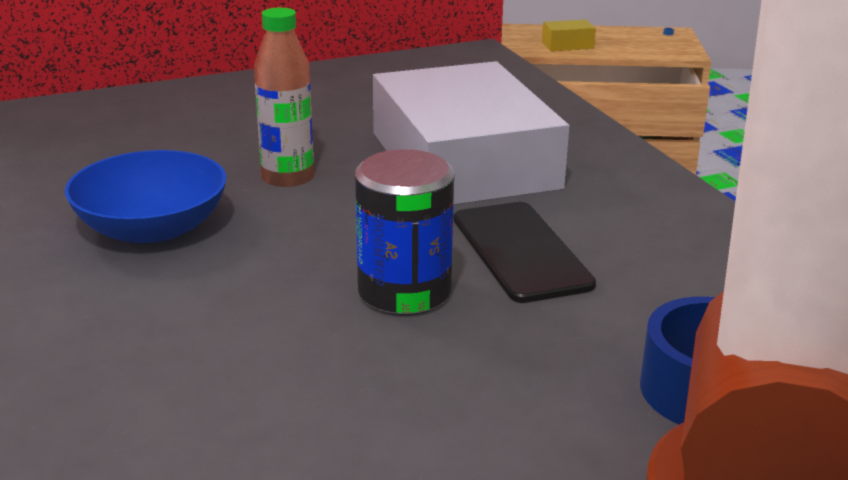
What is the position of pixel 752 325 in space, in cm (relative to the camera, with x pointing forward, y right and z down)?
(53.0, 16.3, 4.3)

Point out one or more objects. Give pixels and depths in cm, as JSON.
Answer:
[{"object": "box", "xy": [474, 128], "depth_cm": 97.1}, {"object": "can", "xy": [404, 231], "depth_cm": 77.9}]

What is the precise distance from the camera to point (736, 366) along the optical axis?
539 millimetres

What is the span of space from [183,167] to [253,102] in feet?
0.794

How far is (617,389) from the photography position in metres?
0.740

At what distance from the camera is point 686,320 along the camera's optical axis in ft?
2.473

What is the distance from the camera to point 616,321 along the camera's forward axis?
815mm

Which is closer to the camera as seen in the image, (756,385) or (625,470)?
(756,385)

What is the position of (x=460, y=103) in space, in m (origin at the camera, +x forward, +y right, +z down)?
(1.024, 0.035, -0.131)

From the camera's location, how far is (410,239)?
78.2cm

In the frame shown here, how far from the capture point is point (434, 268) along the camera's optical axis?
2.635 ft

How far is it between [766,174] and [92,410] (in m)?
0.462

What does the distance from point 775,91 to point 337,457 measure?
354 millimetres

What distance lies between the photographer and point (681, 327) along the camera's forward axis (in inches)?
29.73

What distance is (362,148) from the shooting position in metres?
1.092

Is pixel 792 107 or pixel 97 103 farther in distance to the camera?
pixel 97 103

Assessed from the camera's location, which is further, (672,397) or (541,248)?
(541,248)

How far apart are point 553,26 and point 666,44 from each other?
23.2 cm
